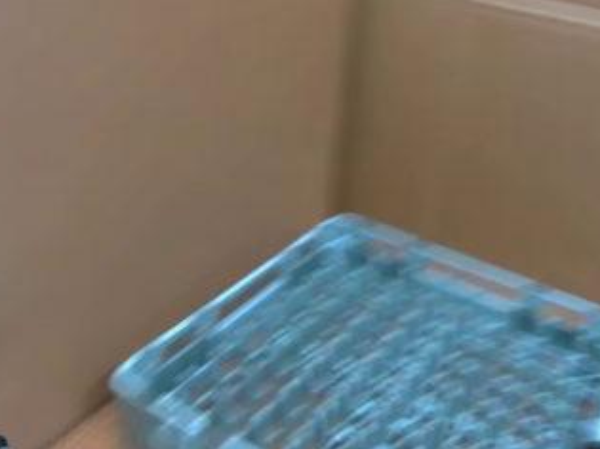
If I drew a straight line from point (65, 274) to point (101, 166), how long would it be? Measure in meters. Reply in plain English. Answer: Point (65, 274) and point (101, 166) are 0.119m apart.
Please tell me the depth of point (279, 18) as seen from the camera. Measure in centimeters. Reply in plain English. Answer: Point (279, 18) lies at roughly 81.7cm from the camera.
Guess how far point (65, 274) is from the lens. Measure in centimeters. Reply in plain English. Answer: Point (65, 274) appears at a camera distance of 64.6cm.
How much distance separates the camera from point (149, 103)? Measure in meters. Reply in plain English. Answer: Point (149, 103) appears at a camera distance of 0.667m.
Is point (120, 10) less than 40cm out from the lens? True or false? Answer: false
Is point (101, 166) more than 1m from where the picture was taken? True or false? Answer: false
